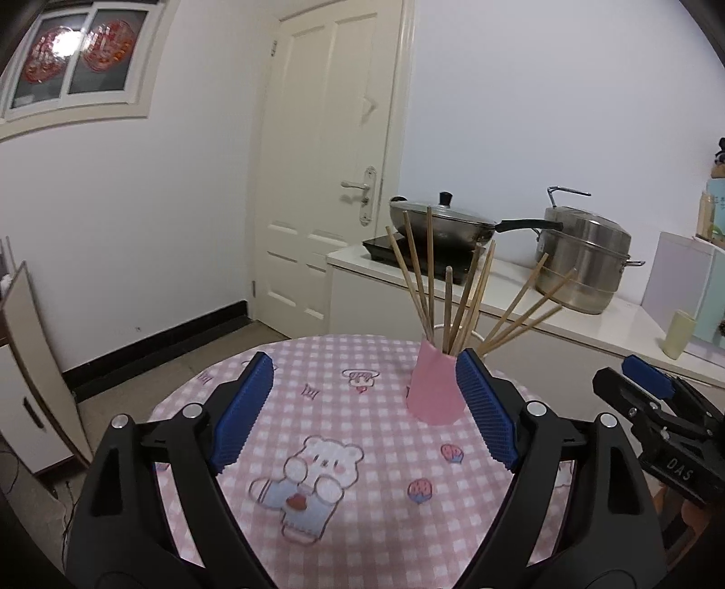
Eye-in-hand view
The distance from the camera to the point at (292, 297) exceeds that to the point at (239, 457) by 1.330 m.
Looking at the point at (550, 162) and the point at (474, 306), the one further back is the point at (550, 162).
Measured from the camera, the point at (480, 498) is 0.205 m away.
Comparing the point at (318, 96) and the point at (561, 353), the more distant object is the point at (318, 96).
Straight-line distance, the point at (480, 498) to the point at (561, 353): 0.392 m.
